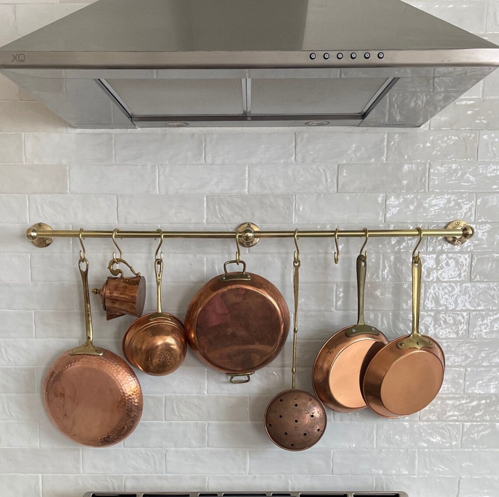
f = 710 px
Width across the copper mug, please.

Around 0.3 ft across.

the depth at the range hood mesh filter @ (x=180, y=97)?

Roughly 4.6 ft.

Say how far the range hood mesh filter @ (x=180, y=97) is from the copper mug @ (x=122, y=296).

Estimated: 1.5 ft.

